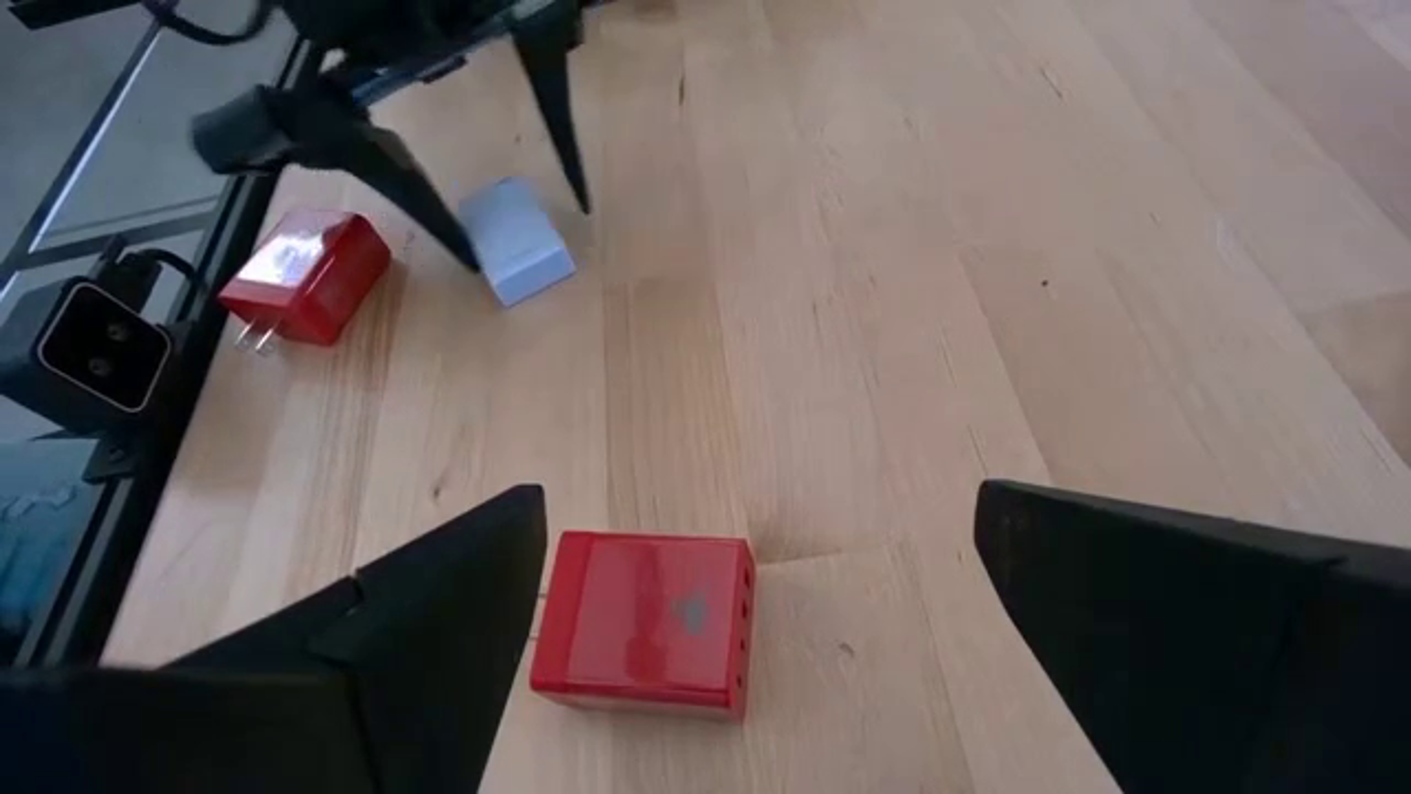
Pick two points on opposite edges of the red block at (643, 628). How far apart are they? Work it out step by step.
Actual size ≈ 4.4 cm
Edges: (636, 704), (652, 535)
Size in the image = √((652 − 636)² + (704 − 535)²) = 170 px
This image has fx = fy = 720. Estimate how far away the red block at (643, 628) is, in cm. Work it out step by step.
Distance from the camera = focal length × actual size / size in the image = 720 × 4.4 / 170 = 18.6 cm
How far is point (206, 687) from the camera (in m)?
0.045
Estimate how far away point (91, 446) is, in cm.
30.2
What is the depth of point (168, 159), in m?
2.048
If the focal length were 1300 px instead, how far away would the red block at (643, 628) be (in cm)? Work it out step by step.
Distance from the camera = focal length × actual size / size in the image = 1300 × 4.4 / 170 = 33.6 cm
